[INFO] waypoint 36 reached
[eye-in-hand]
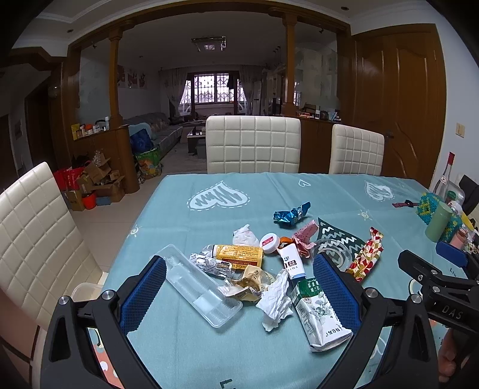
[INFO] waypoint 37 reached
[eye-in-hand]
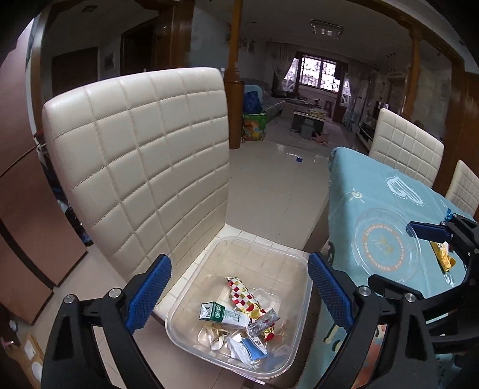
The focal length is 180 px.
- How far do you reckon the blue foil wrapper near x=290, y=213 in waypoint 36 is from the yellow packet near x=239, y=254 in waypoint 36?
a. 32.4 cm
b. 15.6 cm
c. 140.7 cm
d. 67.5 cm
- b. 15.6 cm
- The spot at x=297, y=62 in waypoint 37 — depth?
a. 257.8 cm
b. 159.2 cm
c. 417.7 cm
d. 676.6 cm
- c. 417.7 cm
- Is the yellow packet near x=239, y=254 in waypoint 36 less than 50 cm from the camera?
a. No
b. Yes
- b. Yes
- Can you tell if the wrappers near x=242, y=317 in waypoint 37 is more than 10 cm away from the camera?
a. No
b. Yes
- b. Yes
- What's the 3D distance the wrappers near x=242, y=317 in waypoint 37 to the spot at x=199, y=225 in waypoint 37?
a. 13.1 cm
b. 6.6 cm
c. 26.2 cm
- c. 26.2 cm
